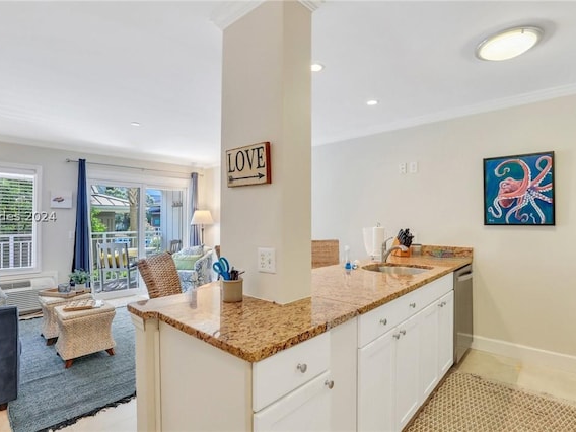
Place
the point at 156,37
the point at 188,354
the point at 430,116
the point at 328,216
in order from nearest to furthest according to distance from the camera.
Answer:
the point at 188,354, the point at 156,37, the point at 430,116, the point at 328,216

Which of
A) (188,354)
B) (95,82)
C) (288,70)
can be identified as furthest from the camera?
(95,82)

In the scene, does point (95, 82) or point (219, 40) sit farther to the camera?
point (95, 82)

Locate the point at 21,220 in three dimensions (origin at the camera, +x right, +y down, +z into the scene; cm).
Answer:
(-388, 7, 473)

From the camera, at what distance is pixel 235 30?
171 cm

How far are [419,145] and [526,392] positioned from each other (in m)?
2.46

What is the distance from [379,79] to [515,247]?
2024 millimetres

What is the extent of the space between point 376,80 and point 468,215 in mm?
1686

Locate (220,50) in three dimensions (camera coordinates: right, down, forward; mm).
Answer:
(-456, -1126, 2180)

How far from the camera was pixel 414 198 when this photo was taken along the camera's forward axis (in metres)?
3.61

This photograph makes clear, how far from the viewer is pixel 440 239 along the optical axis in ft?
11.2

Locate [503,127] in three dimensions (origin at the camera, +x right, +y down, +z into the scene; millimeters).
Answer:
(2078, -855, 3048)

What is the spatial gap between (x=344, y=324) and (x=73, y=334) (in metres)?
2.71

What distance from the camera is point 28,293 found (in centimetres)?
450

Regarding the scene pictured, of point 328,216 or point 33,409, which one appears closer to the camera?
point 33,409

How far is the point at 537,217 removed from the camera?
112 inches

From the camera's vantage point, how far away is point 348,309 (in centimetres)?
138

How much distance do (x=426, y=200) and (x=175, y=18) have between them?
290 centimetres

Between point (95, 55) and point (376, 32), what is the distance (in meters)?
1.94

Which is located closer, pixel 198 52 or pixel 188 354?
pixel 188 354

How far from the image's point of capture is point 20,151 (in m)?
4.65

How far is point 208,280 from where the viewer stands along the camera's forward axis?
17.9 feet

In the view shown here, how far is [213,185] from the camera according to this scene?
6655mm
